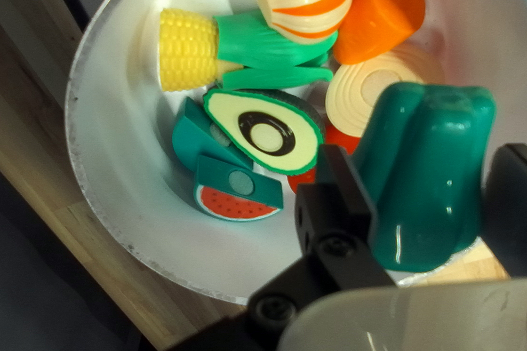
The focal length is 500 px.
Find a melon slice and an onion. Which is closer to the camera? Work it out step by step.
Melon slice: at (232, 206), depth ~ 27.6 cm
Onion: at (351, 97), depth ~ 24.0 cm
Compare the depths: 24.0 < 27.6
Closer: onion
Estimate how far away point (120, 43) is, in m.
0.215
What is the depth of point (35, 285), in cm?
52.9
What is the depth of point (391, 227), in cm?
14.7
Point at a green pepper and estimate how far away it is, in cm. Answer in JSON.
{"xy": [427, 184], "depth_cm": 14.1}
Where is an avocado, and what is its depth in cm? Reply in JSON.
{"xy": [218, 105], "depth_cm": 24.8}
